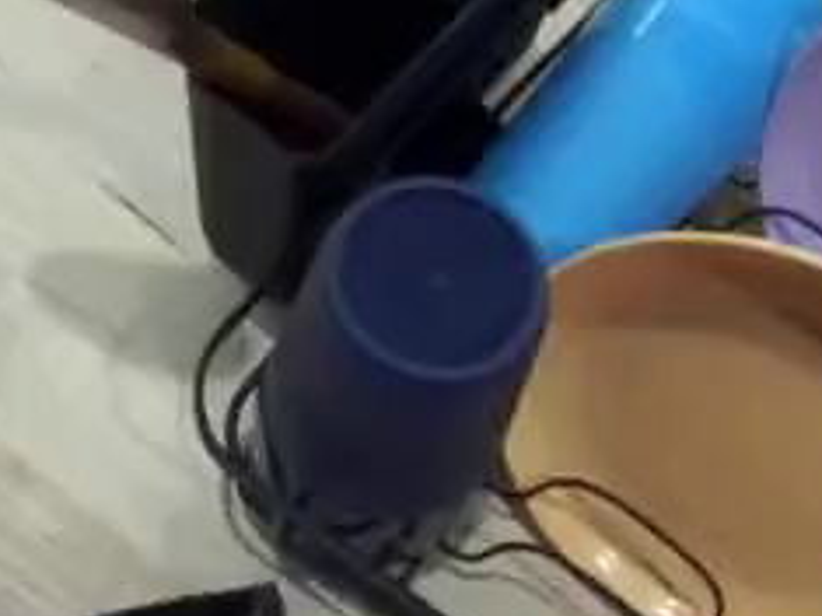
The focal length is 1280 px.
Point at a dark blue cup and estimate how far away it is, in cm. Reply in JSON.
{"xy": [404, 355], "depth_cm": 28.6}
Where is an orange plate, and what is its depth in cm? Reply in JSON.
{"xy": [753, 393], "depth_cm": 37.9}
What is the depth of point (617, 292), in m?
0.37
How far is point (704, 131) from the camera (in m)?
0.43
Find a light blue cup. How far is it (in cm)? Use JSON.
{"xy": [634, 127], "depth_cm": 41.3}
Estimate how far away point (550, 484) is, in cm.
42.4
